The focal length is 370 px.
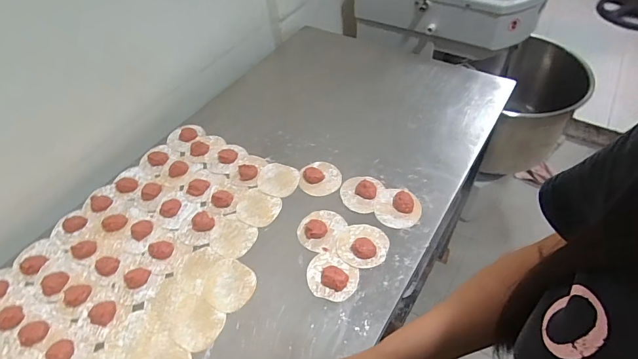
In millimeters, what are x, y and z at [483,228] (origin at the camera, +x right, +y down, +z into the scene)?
(667, 198, 1489)

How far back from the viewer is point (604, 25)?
2.083m

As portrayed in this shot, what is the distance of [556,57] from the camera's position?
1145 mm

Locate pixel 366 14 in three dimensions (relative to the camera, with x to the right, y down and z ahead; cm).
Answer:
(14.8, -51.3, 114.0)

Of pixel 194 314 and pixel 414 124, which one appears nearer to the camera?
pixel 194 314

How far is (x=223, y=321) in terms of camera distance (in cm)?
54.3

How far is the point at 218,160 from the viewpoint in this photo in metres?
0.748

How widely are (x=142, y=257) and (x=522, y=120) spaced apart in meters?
1.045

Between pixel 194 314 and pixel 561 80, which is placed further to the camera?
pixel 561 80

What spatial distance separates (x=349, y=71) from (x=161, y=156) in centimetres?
49.7

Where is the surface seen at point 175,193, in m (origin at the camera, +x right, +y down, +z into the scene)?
(-0.276, 0.027, 0.706)

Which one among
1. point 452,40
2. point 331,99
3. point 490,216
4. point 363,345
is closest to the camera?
point 363,345

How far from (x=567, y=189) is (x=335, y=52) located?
2.560ft

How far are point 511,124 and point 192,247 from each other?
94.1 centimetres

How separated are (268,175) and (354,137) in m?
0.199

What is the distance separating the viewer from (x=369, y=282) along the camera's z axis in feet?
1.855

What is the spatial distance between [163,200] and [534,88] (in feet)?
3.846

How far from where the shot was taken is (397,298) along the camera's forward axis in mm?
546

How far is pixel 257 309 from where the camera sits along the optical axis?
0.553m

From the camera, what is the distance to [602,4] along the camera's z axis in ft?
7.084

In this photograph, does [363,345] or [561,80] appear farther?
[561,80]

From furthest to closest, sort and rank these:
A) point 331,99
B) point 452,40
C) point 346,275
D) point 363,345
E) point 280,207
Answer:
point 452,40, point 331,99, point 280,207, point 346,275, point 363,345

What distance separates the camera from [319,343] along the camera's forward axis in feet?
1.693
